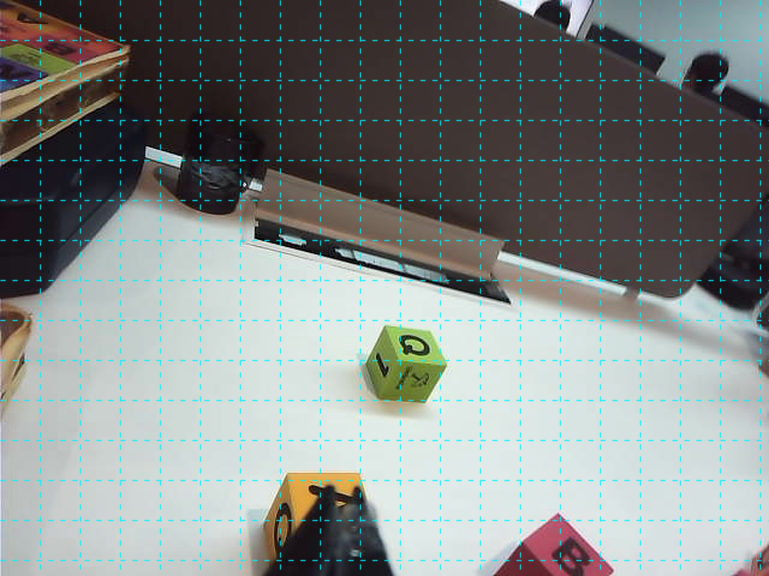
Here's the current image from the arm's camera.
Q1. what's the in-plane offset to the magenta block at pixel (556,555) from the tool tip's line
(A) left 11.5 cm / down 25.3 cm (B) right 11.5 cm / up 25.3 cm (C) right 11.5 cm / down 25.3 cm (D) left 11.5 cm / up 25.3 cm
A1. C

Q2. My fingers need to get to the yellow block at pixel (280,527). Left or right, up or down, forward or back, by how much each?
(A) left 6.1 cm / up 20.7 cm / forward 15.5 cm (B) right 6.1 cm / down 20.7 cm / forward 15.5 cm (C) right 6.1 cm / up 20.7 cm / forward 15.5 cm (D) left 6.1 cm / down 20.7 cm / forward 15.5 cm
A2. D

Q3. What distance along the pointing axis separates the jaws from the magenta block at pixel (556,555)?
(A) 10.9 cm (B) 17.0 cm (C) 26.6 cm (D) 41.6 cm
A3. B

